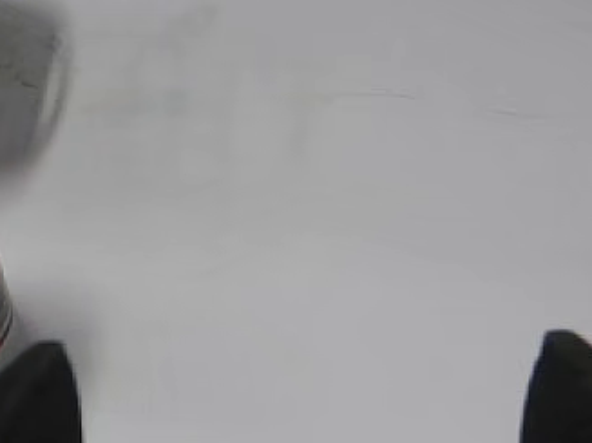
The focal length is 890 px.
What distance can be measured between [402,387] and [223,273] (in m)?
0.086

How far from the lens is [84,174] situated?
1.293 ft

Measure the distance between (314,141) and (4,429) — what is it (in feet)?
1.060

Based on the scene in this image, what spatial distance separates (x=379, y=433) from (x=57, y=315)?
0.435 ft

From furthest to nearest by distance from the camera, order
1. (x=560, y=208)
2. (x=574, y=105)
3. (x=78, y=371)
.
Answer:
(x=574, y=105)
(x=560, y=208)
(x=78, y=371)

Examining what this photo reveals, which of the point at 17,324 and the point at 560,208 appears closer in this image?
the point at 17,324

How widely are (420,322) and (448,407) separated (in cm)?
3.7

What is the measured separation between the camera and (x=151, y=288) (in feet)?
1.172

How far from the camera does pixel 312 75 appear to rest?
43.9cm

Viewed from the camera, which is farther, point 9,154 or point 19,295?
point 9,154

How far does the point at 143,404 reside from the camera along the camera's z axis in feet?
1.071

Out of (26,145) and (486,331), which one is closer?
(486,331)

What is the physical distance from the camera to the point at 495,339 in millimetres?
345

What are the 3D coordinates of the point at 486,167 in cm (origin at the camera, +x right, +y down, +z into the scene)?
(8.7, -2.5, 40.3)

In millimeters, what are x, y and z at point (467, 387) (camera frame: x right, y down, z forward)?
(65, 63, 332)

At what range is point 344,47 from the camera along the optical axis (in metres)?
0.453

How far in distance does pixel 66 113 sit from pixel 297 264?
138mm

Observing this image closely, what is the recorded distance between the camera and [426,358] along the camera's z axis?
34.0cm

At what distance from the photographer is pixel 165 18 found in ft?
1.517

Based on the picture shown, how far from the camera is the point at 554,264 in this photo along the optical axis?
0.368 m

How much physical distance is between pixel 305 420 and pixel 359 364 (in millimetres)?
31

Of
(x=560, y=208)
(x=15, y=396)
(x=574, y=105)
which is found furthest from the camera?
(x=574, y=105)

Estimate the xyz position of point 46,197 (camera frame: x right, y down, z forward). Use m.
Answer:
(-0.107, -0.010, 0.386)
